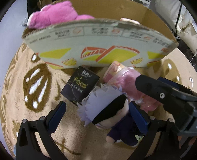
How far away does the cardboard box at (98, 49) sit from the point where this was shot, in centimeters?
9.6
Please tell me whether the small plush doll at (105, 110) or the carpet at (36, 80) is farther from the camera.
carpet
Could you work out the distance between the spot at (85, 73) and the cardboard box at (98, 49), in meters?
0.052
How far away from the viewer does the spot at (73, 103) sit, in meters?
0.119
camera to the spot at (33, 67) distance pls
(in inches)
5.8
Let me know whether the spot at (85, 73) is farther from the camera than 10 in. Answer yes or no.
No.
